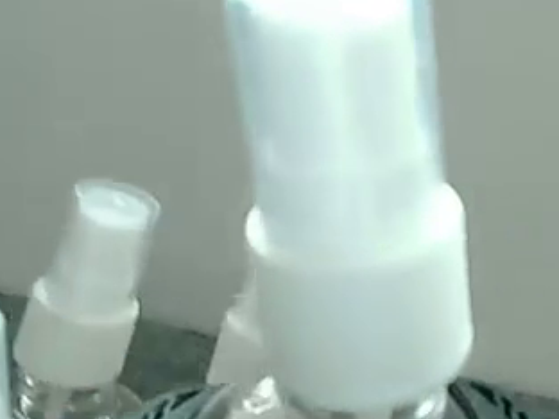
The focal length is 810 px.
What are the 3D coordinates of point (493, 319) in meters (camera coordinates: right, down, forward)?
(0.105, 0.054, 0.388)

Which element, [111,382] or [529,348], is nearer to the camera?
[111,382]

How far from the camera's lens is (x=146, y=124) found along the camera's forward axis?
15.83 inches

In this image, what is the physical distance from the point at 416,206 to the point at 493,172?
29.5 centimetres

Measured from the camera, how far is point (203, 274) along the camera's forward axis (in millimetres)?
421

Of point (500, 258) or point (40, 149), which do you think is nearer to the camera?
point (500, 258)

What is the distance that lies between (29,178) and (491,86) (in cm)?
23.5

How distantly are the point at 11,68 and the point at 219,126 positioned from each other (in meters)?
0.104

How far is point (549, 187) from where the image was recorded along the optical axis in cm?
36.2

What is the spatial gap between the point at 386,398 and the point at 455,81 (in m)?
0.286

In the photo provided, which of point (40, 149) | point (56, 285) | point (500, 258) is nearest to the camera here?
point (56, 285)

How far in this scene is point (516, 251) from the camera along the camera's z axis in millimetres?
375

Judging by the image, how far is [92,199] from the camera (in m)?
0.183

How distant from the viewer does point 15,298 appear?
1.470 ft

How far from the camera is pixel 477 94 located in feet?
1.173

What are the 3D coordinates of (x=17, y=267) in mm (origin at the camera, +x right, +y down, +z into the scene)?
(-138, 31, 446)

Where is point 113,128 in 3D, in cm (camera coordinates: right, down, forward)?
(-8.0, -4.0, 40.7)

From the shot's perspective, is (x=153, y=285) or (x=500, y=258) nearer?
(x=500, y=258)

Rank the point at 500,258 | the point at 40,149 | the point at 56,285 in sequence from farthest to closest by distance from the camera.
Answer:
the point at 40,149 → the point at 500,258 → the point at 56,285

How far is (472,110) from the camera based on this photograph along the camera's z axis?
1.181 ft

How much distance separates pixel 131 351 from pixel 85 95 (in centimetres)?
12.7

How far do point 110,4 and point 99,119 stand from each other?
0.181 ft

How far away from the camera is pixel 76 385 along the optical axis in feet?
0.626
